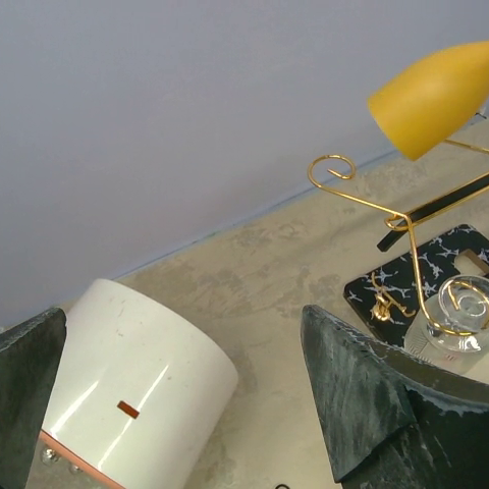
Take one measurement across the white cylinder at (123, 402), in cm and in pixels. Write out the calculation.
Physical size ≈ 16.3 cm
Edge pixels: (90, 466), (172, 312)
Apparent size = √((172 - 90)² + (466 - 312)²) = 174 px
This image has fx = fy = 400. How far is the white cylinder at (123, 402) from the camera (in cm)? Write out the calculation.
Distance = focal length × physical size / apparent size = 400 × 16.3 / 174 = 37.5 cm
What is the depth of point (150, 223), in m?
0.716
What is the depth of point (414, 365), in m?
0.089
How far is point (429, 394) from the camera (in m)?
0.068
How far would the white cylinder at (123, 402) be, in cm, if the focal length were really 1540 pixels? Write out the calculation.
Distance = focal length × physical size / apparent size = 1540 × 16.3 / 174 = 144.3 cm
